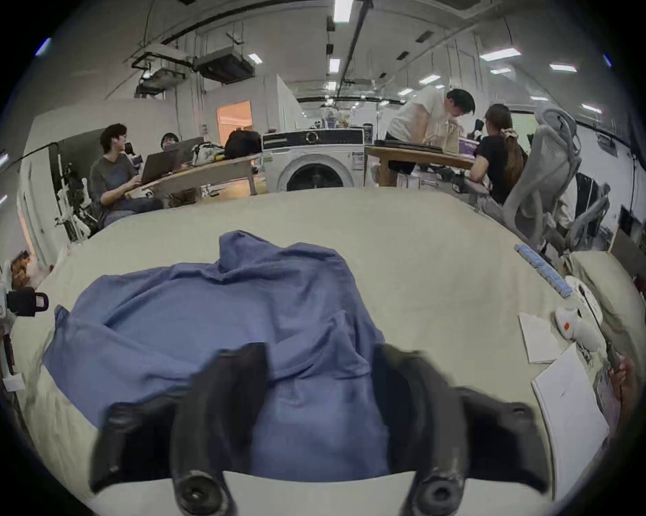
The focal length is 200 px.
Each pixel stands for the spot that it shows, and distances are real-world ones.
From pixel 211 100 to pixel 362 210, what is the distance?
21.916ft

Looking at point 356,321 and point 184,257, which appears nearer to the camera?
point 356,321

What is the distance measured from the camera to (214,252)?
385mm

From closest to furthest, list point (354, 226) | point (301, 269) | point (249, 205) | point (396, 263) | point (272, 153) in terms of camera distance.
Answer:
point (301, 269) < point (396, 263) < point (354, 226) < point (249, 205) < point (272, 153)

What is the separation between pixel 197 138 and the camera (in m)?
1.084

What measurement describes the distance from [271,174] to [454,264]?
106.0 centimetres

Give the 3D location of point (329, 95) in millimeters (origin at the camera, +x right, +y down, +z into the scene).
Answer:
(294, -6185, 5854)

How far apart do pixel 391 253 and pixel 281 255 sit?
0.204 m

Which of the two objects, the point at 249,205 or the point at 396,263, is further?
the point at 249,205

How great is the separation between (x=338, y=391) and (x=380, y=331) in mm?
77

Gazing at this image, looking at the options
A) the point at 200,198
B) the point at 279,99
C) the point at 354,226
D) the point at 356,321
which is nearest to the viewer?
the point at 356,321

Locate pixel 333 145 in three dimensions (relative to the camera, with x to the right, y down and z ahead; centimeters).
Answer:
(5.8, -63.0, 98.7)

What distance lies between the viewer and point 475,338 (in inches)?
7.12

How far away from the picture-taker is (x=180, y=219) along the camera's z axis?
0.637 m

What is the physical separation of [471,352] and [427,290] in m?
0.114

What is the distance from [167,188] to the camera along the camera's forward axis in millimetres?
980

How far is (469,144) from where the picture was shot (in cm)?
114.4

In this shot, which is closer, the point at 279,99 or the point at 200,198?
the point at 200,198

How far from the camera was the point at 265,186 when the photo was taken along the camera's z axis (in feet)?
3.736

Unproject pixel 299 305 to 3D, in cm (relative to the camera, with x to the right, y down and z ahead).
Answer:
(-2.8, 5.8, 23.3)

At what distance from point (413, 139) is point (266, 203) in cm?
141.7

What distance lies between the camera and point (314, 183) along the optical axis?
114.2 centimetres

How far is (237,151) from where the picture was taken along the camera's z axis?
3.055ft
